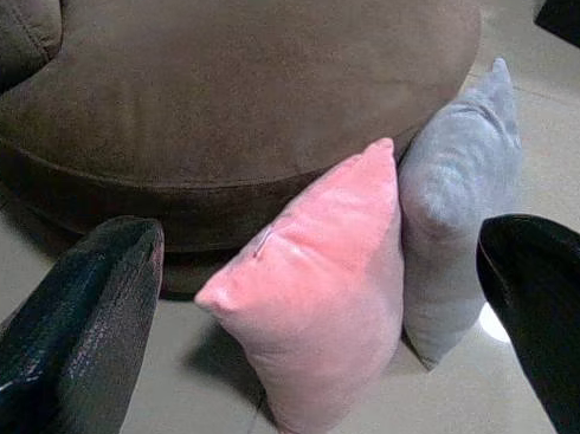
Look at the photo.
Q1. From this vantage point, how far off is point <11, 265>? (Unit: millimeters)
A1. 806 mm

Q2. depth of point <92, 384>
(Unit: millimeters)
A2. 68 mm

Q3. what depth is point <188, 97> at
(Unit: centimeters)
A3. 50.5 cm

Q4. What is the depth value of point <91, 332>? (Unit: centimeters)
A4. 6.6 cm

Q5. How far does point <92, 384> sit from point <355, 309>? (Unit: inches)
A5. 18.2 in

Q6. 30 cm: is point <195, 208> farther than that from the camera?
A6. yes

